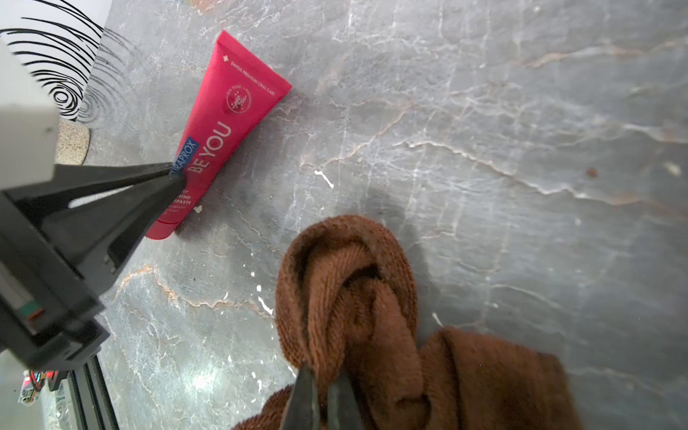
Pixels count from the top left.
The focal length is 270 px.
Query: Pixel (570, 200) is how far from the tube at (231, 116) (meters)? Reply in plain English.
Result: The tube at (231, 116) and pixel (570, 200) sit about 0.162 meters from each other.
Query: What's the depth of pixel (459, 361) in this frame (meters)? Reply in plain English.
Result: From the look of it, pixel (459, 361) is 0.083 meters from the camera.
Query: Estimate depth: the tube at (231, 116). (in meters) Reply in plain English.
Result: From the lens, the tube at (231, 116) is about 0.158 meters away.
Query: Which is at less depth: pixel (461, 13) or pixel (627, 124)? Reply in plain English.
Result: Pixel (461, 13) and pixel (627, 124) differ in depth, and the closer of them is pixel (627, 124).
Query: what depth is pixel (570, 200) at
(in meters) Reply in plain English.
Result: Pixel (570, 200) lies at roughly 0.091 meters from the camera.
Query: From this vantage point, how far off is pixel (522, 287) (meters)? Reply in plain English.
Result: From the lens, pixel (522, 287) is about 0.093 meters away.
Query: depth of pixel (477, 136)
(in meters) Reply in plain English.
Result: The distance between the lens and pixel (477, 136) is 0.107 meters.
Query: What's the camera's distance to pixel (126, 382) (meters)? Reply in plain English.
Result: Pixel (126, 382) lies at roughly 0.212 meters from the camera.
